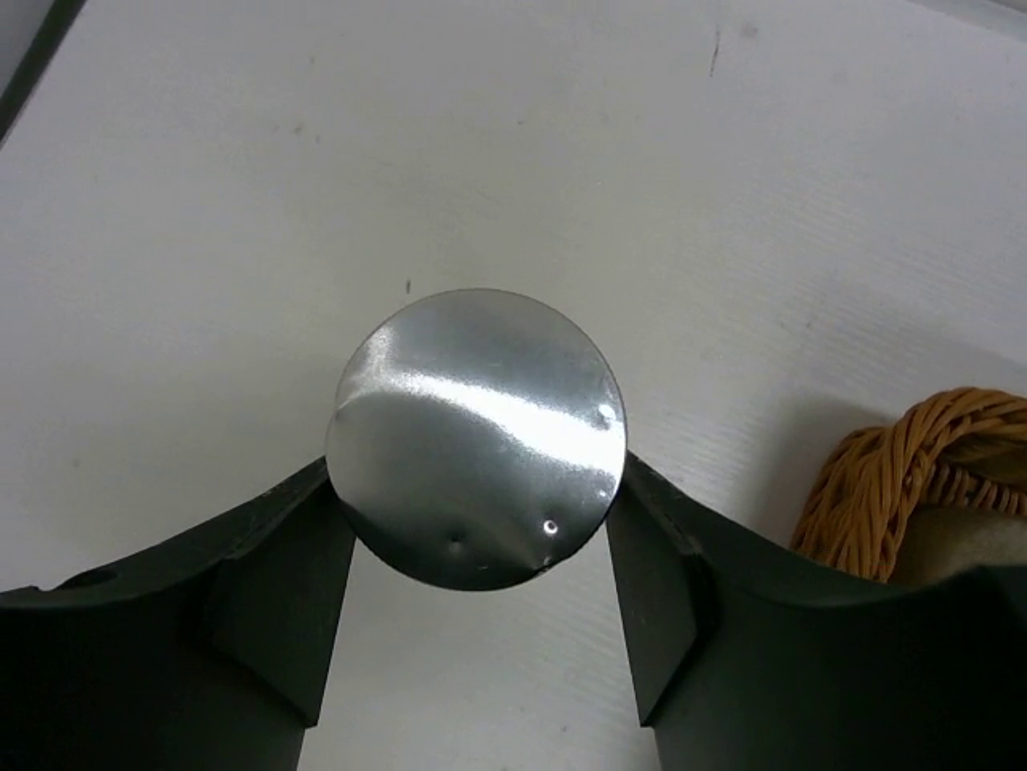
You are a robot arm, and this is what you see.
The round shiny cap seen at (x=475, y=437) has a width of 0.056 metres.
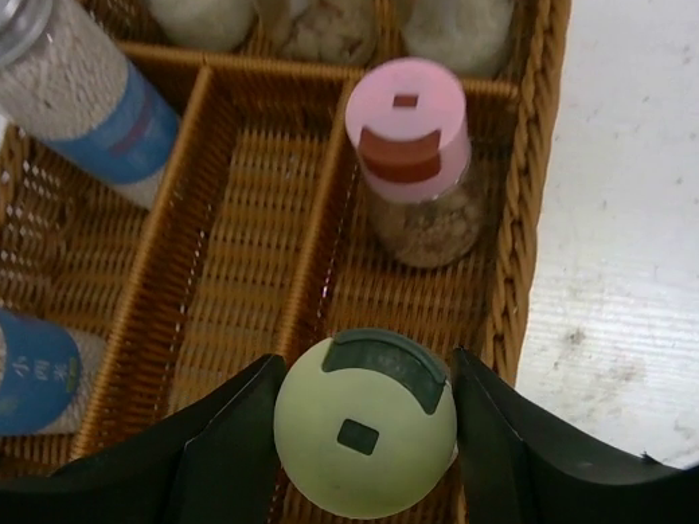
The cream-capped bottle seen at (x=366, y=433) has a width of 0.042 metres.
